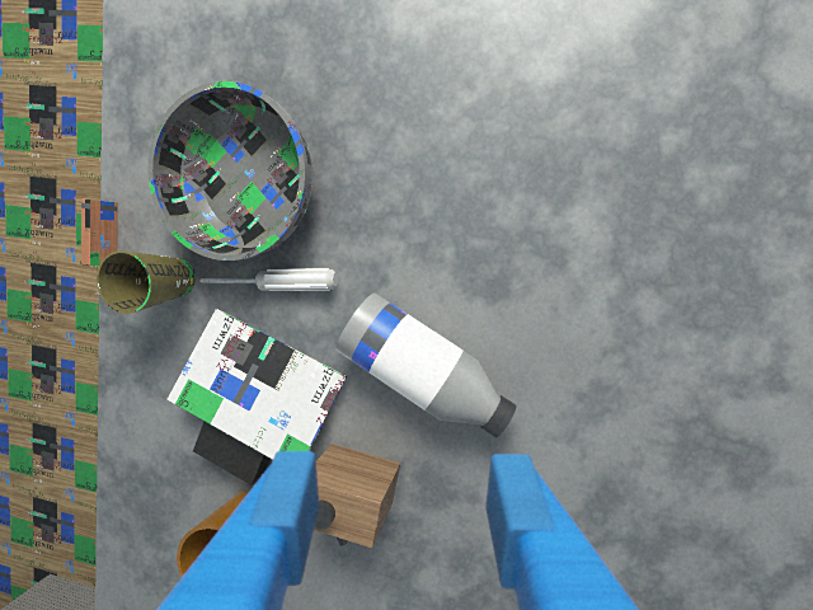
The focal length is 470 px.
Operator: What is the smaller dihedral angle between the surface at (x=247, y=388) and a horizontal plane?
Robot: 16°
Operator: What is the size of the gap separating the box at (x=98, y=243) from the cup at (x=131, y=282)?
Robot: 45 millimetres
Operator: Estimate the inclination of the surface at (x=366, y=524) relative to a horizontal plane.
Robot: 0°
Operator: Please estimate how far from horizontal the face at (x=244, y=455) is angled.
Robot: 0°
